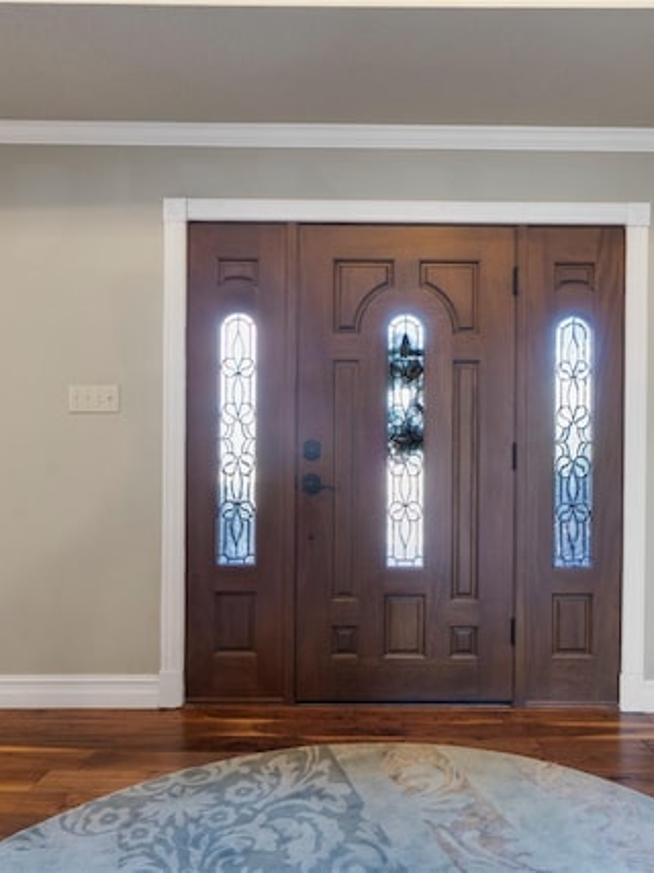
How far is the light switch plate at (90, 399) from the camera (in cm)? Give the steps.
Endpoints: (68, 398), (119, 398)
True span ≈ 21.8 cm
Span in the image = 119 - 68 = 51 px
Focal length ≈ 700 px
Distance = focal length * true span / span in the image = 700 * 21.8 / 51 = 299.2 cm
